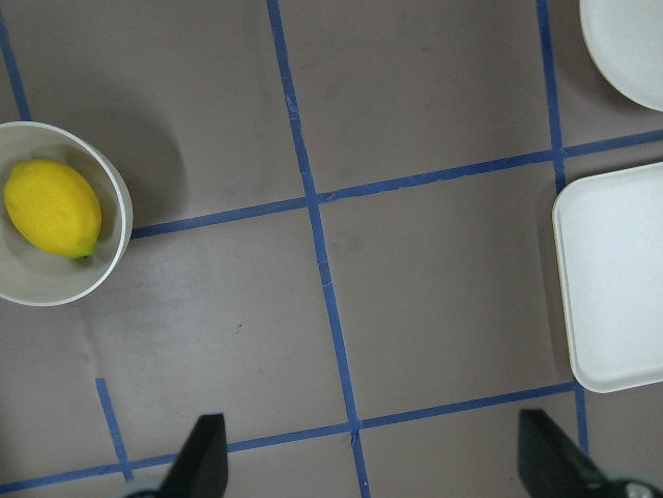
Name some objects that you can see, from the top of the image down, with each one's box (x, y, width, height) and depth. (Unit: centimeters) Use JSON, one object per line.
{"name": "white round plate", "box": [580, 0, 83, 111], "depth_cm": 43.4}
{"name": "white bowl", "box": [0, 121, 133, 185], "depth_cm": 43.0}
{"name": "yellow lemon", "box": [4, 160, 98, 98], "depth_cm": 39.9}
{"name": "white rectangular tray", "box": [553, 163, 110, 229], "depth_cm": 46.8}

